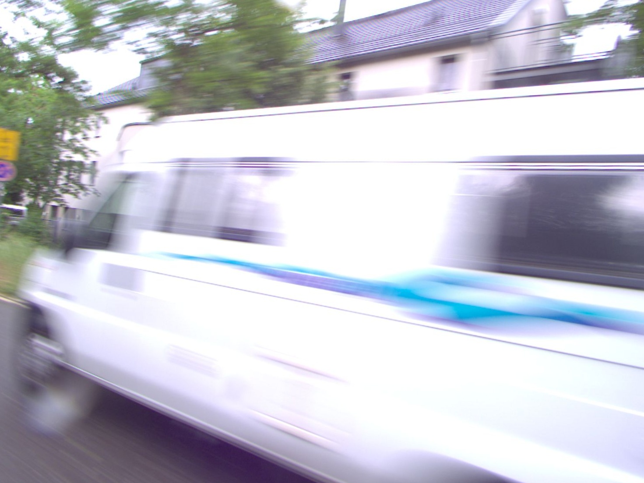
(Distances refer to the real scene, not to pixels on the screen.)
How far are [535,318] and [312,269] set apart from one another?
110 centimetres

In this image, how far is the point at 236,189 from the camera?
283cm

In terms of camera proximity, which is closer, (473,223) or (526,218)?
(473,223)

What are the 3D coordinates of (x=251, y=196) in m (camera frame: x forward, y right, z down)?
(2.74, -0.45, -0.27)

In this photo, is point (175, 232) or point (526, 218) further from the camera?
point (526, 218)

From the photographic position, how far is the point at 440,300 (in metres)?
1.98

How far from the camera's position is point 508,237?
11.8 ft

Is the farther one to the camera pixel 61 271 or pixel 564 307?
pixel 61 271

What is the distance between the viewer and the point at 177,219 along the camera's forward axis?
9.85 ft

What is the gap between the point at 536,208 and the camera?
324 cm

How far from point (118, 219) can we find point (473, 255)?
250cm

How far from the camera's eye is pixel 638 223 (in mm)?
3153

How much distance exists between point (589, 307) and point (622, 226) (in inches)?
74.9

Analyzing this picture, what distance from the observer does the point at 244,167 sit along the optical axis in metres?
2.73

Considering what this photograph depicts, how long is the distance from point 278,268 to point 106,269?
1.57m

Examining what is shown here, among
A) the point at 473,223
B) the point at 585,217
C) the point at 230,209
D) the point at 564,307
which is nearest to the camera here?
the point at 564,307

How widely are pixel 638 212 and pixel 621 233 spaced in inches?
12.9

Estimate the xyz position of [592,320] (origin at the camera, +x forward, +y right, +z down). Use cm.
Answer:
(171, 107, 30)

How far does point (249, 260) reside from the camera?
2550 mm

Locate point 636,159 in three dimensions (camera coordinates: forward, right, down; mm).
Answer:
(1760, 1259, -316)

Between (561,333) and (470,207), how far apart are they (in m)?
0.64

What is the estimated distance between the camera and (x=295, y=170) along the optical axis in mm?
2549

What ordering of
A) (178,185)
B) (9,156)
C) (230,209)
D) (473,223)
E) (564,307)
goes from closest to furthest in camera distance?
(564,307)
(473,223)
(230,209)
(178,185)
(9,156)
